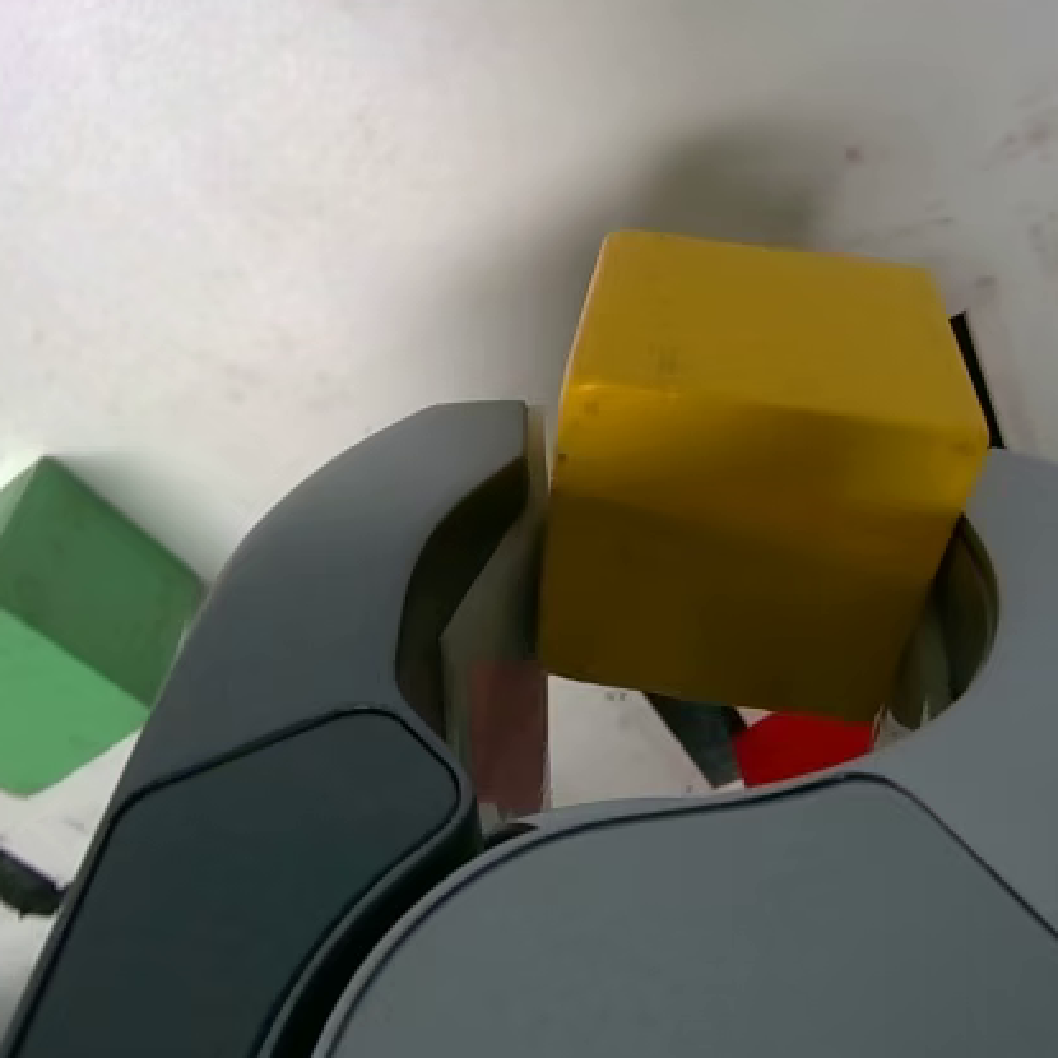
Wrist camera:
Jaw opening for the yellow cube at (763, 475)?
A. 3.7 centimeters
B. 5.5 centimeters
A. 3.7 centimeters
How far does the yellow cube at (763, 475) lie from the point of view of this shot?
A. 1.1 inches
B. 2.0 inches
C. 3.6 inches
C. 3.6 inches
